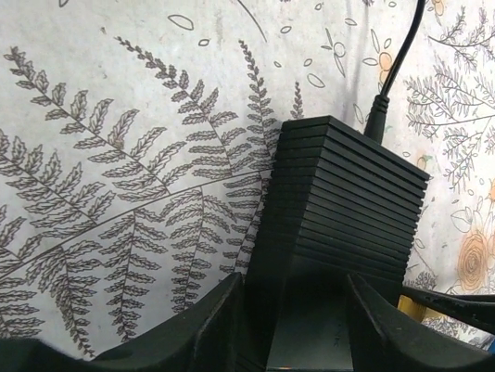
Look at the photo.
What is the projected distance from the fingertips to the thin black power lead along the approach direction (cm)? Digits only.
6.1
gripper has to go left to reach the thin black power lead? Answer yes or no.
no
